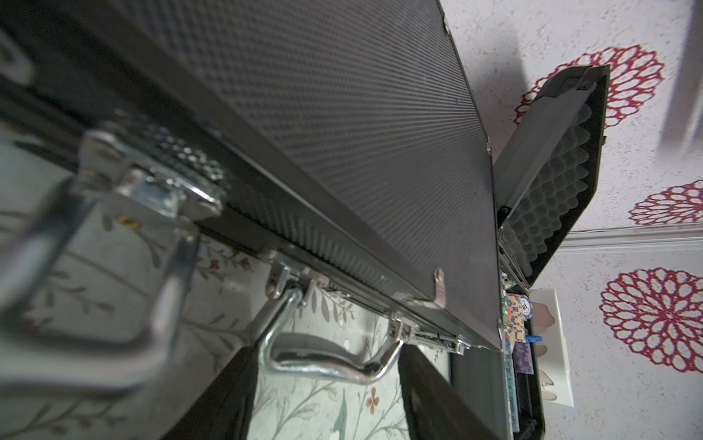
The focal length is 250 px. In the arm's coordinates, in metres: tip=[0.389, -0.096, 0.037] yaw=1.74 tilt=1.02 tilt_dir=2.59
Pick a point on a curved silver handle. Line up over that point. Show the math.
Curved silver handle: at (308, 361)
Going straight down, the gripper lands at: (293, 345)
Offset right in the image ≈ 0.008 m
Offset up in the image ≈ -0.007 m
Image right, in the arm's axes = (cos(yaw), sin(yaw)) = (cos(1.74), sin(1.74)) = (-0.168, 0.986)
Image up, in the arm's axes = (-sin(yaw), cos(yaw)) = (-0.986, -0.168)
Move = offset right × image right + offset up × image up = 0.008 × (-0.168, 0.986) + (-0.007) × (-0.986, -0.168) = (0.006, 0.009) m
Target = tip + move = (0.389, -0.096) + (0.006, 0.009) = (0.395, -0.087) m
Distance to move = √(0.006² + 0.009²) = 0.011 m
Lined up before the move (within 0.02 m)? 0.011 < 0.02, so yes
